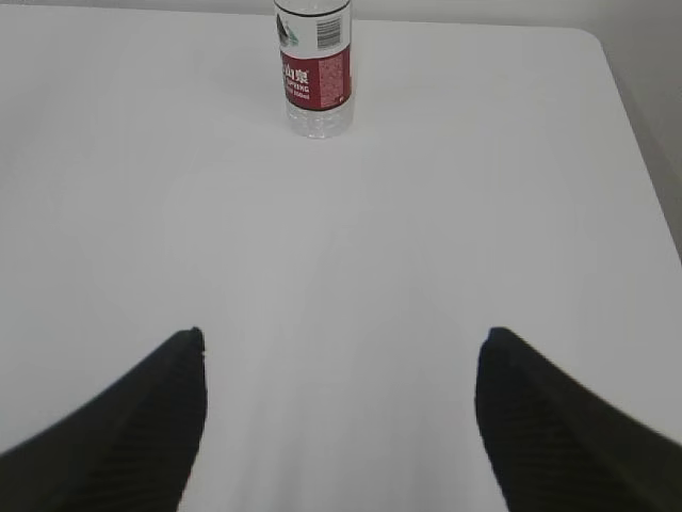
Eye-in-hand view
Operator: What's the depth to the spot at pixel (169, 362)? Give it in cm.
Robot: Depth: 9.8 centimetres.
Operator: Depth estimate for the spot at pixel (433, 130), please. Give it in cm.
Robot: Depth: 50.0 centimetres.
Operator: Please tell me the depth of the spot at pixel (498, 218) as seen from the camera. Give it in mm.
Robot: Looks like 431 millimetres.
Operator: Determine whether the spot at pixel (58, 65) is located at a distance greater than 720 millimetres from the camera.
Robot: no
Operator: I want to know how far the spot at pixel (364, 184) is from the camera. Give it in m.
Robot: The depth is 0.458 metres.
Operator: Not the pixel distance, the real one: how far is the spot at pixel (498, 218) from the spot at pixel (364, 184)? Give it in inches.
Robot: About 4.6 inches apart.
